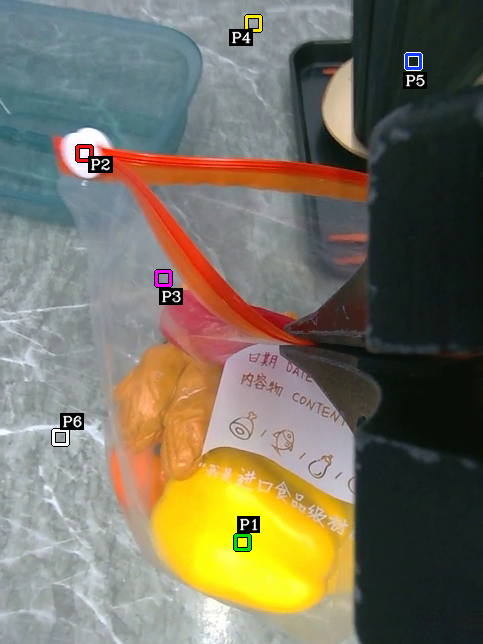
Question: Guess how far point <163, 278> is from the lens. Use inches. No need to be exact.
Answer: 15 inches.

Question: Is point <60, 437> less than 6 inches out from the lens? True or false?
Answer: False.

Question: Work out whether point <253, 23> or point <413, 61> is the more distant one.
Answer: Point <253, 23>.

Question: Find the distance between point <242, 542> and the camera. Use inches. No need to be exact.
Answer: 7 inches.

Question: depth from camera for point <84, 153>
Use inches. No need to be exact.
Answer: 6 inches.

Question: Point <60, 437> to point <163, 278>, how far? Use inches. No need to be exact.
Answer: 6 inches.

